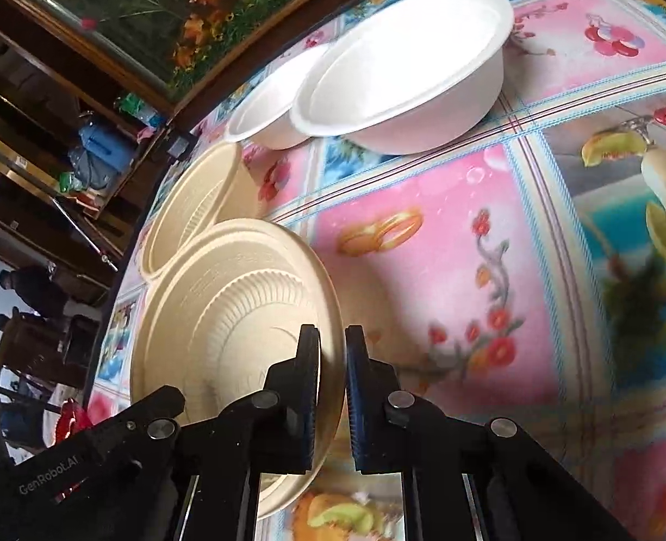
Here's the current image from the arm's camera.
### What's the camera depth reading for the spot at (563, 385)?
0.093 m

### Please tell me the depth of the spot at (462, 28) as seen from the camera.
0.161 m

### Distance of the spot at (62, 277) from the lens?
2.764 m

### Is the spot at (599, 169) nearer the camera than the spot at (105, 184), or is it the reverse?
The spot at (599, 169)

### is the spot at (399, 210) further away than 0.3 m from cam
No

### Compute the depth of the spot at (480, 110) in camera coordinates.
0.146 m

